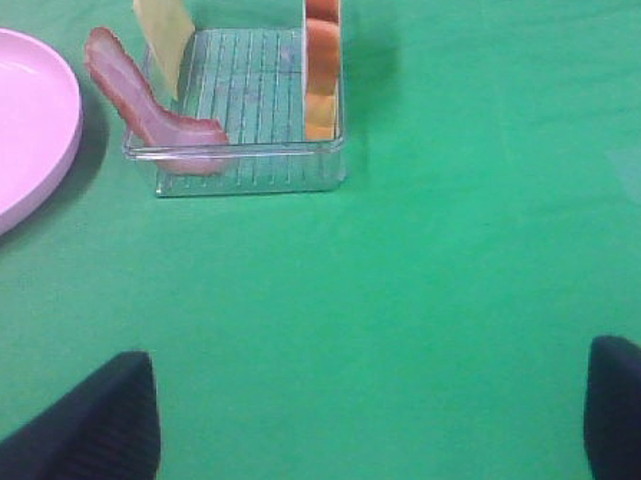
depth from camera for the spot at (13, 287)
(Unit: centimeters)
42.6 centimeters
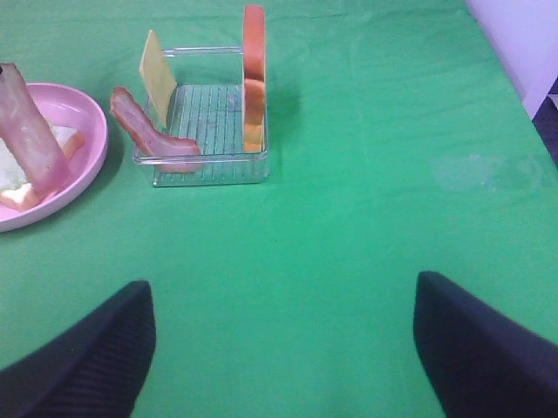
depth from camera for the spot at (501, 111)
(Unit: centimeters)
53.0 centimeters
